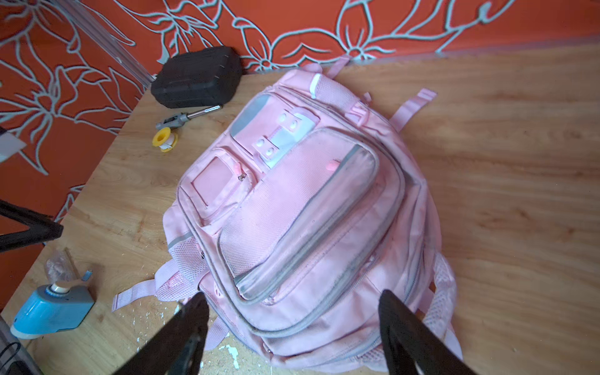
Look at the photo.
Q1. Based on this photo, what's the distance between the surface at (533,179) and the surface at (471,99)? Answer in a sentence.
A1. The 3D distance between the surface at (533,179) and the surface at (471,99) comes to 140mm.

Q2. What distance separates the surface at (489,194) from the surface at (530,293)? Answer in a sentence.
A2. The vector from the surface at (489,194) to the surface at (530,293) has a length of 107mm.

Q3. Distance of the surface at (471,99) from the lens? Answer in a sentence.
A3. The camera is separated from the surface at (471,99) by 333mm.

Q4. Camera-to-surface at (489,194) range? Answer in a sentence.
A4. Measured from the camera, the surface at (489,194) is 272mm away.

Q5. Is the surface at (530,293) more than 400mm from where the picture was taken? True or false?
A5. False.

